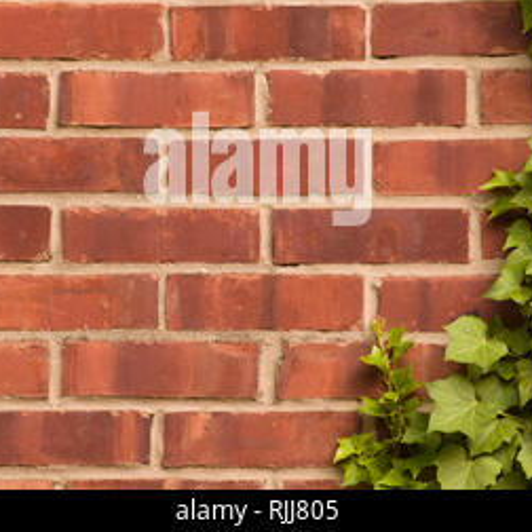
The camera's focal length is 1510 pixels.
Q: What's the grasp width for the ivy leaf at pixel (459, 408) in m?
A: 0.07
Q: Can you estimate how long the brick at pixel (368, 98) is in m?
A: 0.20
Q: From where this photo was taken, how far away is the ivy leaf at pixel (459, 408) in m?
A: 1.53
